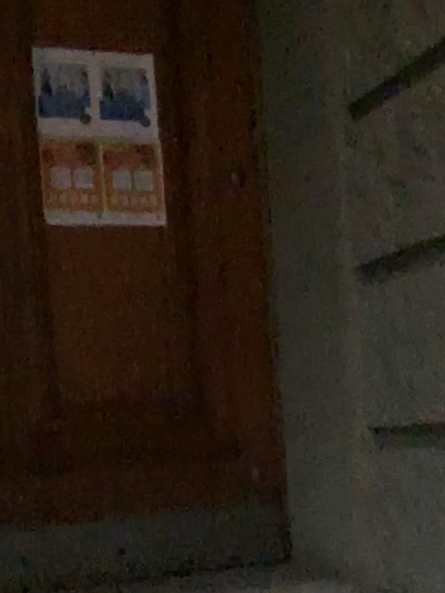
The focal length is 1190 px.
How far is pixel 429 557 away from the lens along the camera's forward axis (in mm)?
3270

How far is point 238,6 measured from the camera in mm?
4423

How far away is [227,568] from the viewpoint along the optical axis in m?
4.13

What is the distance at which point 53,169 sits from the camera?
418 cm

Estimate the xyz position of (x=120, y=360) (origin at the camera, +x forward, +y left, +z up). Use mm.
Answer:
(4185, 351, -224)

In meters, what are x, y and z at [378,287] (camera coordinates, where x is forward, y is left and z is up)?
(3.55, -0.47, 0.03)

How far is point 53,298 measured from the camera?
13.6ft

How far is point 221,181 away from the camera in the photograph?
4.35 m

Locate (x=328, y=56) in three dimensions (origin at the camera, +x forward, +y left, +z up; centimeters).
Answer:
(388, -34, 77)

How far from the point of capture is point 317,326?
400cm

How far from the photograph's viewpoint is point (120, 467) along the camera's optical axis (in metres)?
4.13

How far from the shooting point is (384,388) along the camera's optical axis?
3523 millimetres
